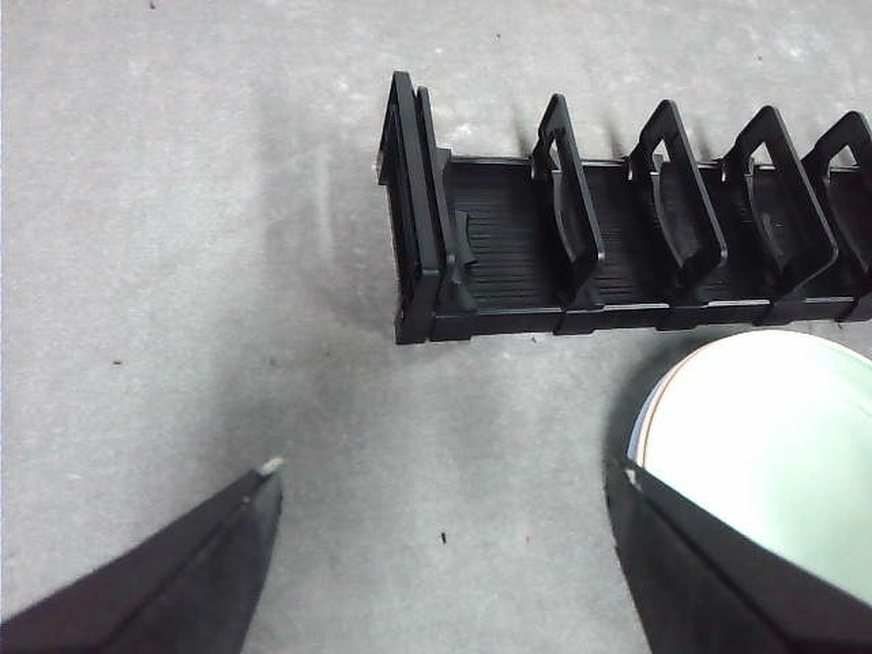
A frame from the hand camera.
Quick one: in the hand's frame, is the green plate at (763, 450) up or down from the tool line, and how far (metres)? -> Go 0.120 m down.
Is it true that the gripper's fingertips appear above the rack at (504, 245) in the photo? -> No.
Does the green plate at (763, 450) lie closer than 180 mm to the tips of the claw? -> No
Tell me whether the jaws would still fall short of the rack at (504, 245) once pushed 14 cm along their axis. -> Yes
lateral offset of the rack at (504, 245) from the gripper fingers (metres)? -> Around 0.035 m right.
